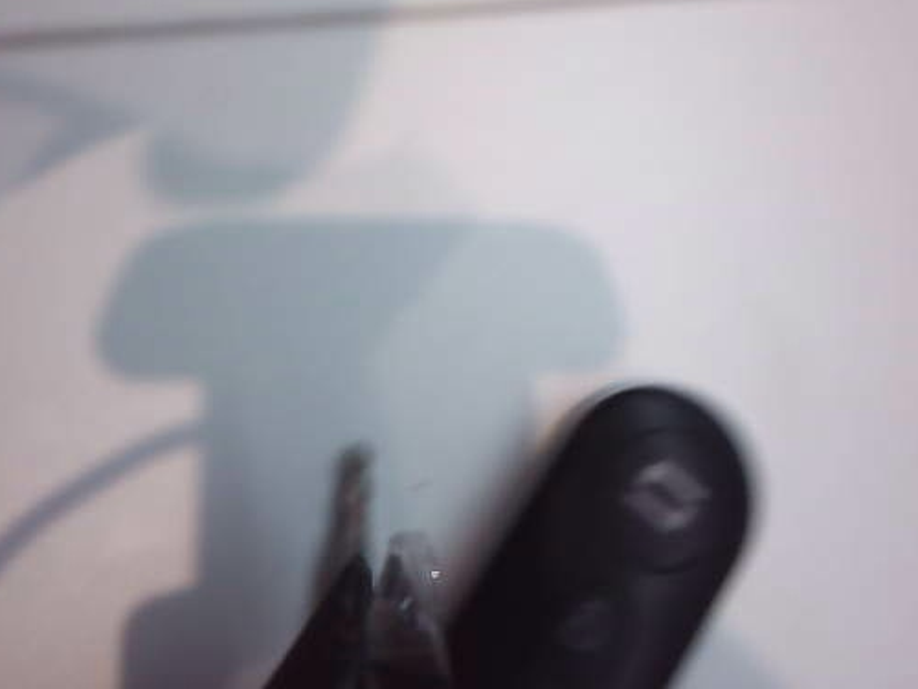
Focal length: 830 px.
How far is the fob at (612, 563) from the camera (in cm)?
12.0
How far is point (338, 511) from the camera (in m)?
0.14
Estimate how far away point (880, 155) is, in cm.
16.5
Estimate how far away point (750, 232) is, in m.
0.16
